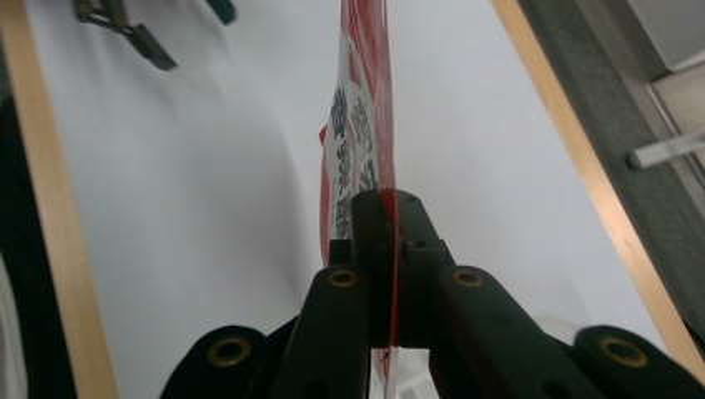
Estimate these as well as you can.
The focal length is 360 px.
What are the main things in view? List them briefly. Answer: Dark gripper, red and white packet, wood-edged table
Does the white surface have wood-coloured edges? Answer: Yes, it has wood-coloured edges.
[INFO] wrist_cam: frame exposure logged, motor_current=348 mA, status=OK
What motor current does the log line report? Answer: The log line reports a motor current of 348 mA.
Tell which is farther away: the spot at column 30, row 378 or the packet at column 366, row 107. Answer: The spot at column 30, row 378.
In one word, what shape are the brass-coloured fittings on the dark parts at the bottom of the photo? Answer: Round
